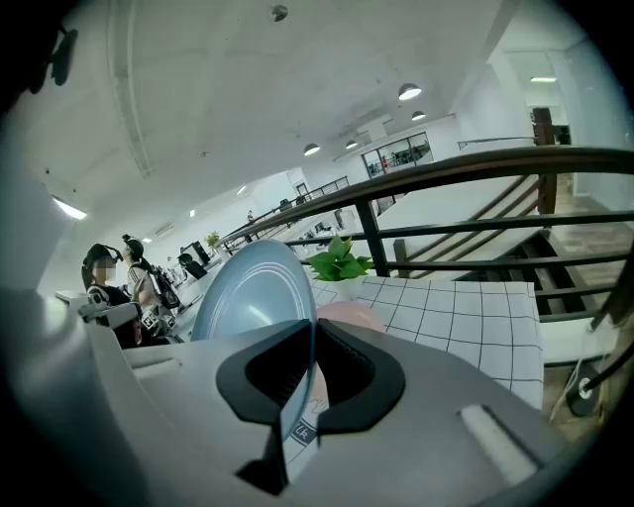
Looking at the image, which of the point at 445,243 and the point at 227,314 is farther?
the point at 445,243

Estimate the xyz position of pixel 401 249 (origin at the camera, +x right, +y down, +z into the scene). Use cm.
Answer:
(121.8, 2.5, 204.3)

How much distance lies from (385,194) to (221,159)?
14.137 ft

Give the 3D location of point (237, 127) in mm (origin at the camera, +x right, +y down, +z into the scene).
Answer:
(-2016, -2959, 2805)

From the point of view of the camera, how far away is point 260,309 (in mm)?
170

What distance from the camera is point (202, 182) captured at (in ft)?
10.047

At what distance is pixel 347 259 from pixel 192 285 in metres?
2.051

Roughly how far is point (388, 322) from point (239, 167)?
477.3 centimetres

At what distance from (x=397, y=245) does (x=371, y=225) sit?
1.694m

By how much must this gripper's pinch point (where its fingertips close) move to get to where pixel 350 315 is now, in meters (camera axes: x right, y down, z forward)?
(0.089, 0.129, 0.267)

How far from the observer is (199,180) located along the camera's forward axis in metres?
2.970

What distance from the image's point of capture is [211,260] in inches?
100.96

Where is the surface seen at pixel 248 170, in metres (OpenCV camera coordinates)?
(-2.121, -2.288, 3.929)

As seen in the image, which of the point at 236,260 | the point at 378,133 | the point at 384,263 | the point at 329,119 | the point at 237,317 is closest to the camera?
the point at 237,317

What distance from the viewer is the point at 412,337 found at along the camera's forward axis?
0.260 m

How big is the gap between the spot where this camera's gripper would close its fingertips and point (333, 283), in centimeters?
31.2

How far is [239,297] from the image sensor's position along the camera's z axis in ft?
0.634

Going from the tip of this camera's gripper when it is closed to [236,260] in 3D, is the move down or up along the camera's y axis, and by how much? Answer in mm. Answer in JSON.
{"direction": "up", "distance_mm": 33}

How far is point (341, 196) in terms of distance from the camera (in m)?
0.606

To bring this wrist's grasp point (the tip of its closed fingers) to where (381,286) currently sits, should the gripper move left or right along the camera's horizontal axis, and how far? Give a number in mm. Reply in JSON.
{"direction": "right", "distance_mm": 200}

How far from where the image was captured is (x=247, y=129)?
302.5cm

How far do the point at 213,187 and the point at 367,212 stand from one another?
4.387 meters

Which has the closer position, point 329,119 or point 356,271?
point 356,271

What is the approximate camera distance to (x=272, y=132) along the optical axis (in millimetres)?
3625

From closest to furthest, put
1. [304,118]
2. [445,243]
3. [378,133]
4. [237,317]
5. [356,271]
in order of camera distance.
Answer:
[237,317] → [356,271] → [445,243] → [304,118] → [378,133]

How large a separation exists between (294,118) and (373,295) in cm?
505.3

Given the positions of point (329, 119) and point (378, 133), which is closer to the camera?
point (329, 119)
